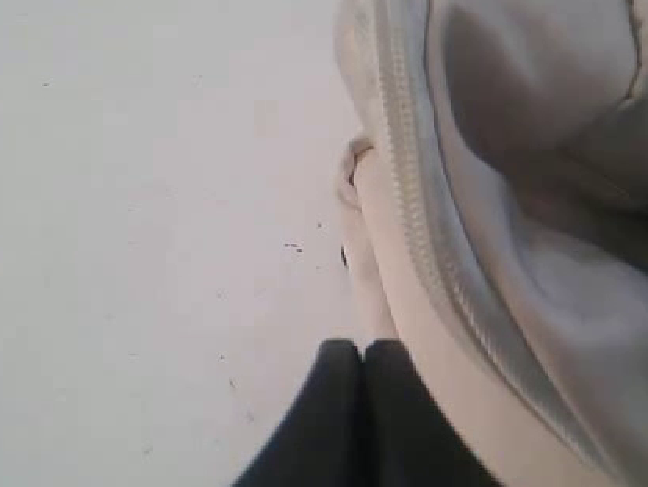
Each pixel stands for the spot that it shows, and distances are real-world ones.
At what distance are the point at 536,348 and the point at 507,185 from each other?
37 mm

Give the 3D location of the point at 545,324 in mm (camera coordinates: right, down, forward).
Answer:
(39, 14, 136)

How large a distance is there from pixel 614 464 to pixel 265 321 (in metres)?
0.17

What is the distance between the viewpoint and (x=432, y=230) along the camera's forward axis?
0.438 ft

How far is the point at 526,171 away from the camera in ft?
0.53

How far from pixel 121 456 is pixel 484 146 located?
173 millimetres

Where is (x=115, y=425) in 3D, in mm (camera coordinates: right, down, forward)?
(-71, 61, 271)

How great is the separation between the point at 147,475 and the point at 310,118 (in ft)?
0.64

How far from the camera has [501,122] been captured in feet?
0.49

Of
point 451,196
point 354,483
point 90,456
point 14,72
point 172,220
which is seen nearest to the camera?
point 354,483

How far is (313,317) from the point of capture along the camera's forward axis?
29.4 cm

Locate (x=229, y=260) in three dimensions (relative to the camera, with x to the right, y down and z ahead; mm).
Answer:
(-39, 7, 321)

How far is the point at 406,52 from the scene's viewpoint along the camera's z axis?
138mm

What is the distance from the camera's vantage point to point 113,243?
336mm

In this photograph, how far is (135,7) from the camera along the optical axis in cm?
49.3

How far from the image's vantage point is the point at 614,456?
5.34 inches

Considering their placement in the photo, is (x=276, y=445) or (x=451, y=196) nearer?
(x=276, y=445)

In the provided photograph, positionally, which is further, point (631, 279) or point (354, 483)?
point (631, 279)

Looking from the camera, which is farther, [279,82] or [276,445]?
[279,82]

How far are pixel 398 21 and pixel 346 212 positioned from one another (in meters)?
0.19

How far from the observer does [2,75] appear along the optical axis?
449 mm

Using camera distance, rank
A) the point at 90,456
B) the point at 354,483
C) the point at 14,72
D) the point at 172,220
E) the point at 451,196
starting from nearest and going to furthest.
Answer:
1. the point at 354,483
2. the point at 451,196
3. the point at 90,456
4. the point at 172,220
5. the point at 14,72

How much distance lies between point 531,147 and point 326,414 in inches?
3.34
